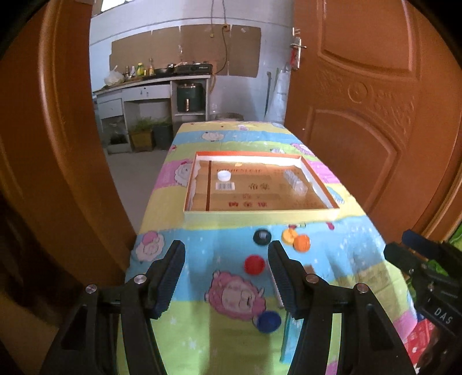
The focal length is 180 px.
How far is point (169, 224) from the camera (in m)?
0.305
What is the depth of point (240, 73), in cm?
166.4
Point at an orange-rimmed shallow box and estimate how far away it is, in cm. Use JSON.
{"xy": [260, 189], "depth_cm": 39.2}
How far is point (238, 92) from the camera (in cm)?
180.2
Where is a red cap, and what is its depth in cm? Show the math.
Location: (254, 264)
Edges: (254, 254), (254, 275)
Size in pixels = 275 - 254 = 21 px
Actual size: about 3.0 cm
Depth = focal length * actual size / size in pixels = 180 * 3.0 / 21 = 25.7 cm
